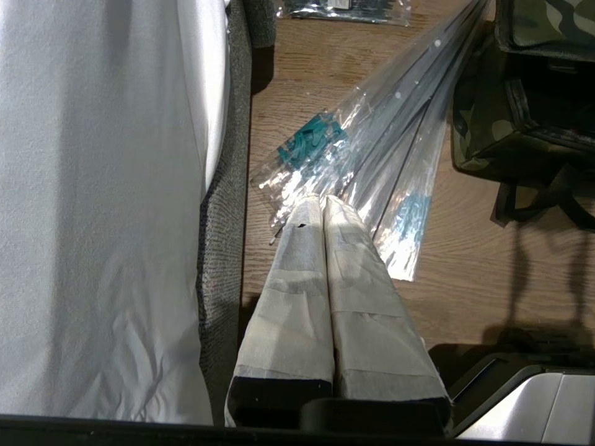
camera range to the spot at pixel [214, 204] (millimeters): 341
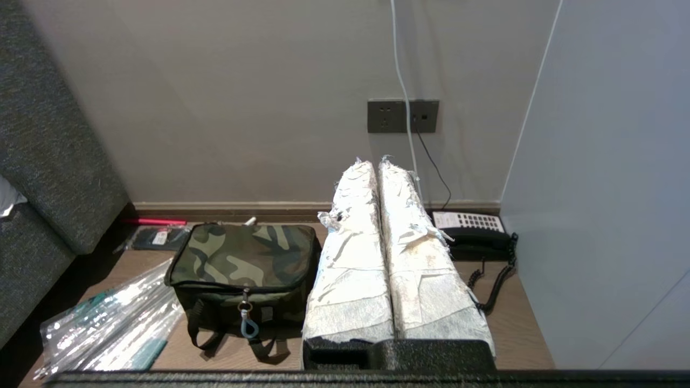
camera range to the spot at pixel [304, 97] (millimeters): 858
